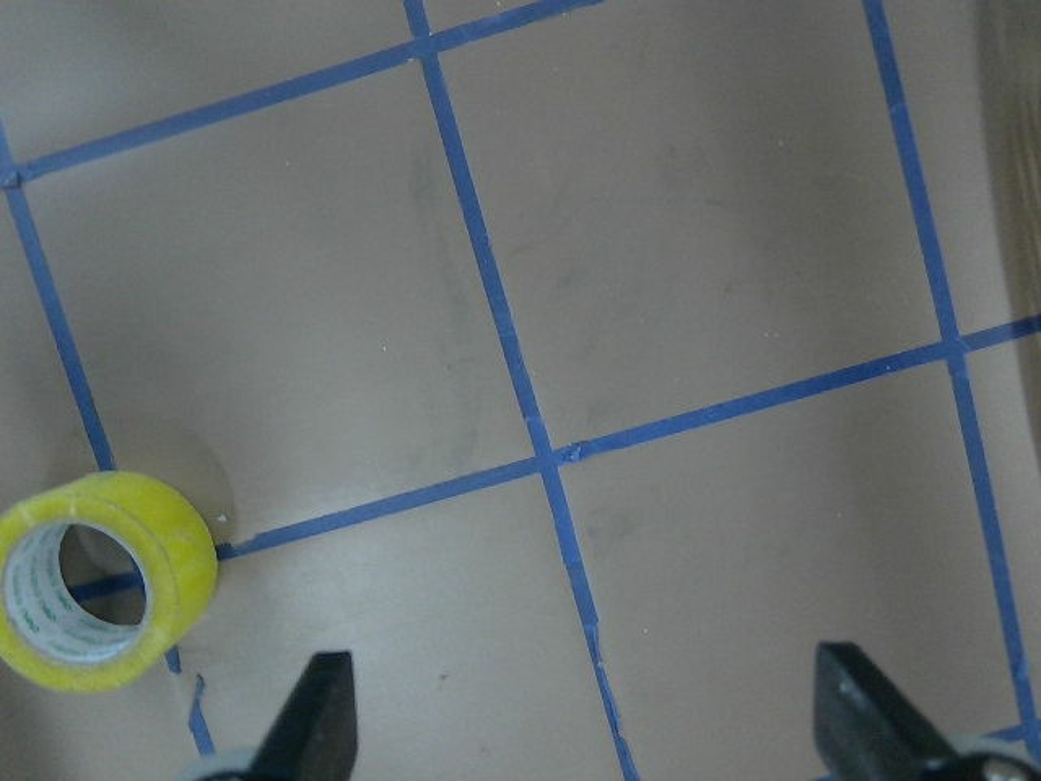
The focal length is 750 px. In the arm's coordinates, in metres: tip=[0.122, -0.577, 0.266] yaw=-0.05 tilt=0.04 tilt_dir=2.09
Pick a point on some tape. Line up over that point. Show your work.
Tape: at (56, 643)
Spot straight below the gripper: (558, 464)
Offset right in the picture ≈ -0.280 m
Offset up in the picture ≈ -0.092 m
Picture right, in the arm's axes = (cos(yaw), sin(yaw)) = (cos(-0.05), sin(-0.05)) = (0.999, -0.050)
Picture up, in the arm's axes = (-sin(yaw), cos(yaw)) = (0.050, 0.999)
Move = offset right × picture right + offset up × picture up = -0.280 × (0.999, -0.050) + (-0.092) × (0.050, 0.999) = (-0.284, -0.078) m
Goal = tip + move = (0.122, -0.577) + (-0.284, -0.078) = (-0.162, -0.655) m
Length of the move = √((-0.284)² + (-0.078)²) = 0.295 m
Lined up already (within 0.02 m)? 0.295 ≥ 0.02, so no
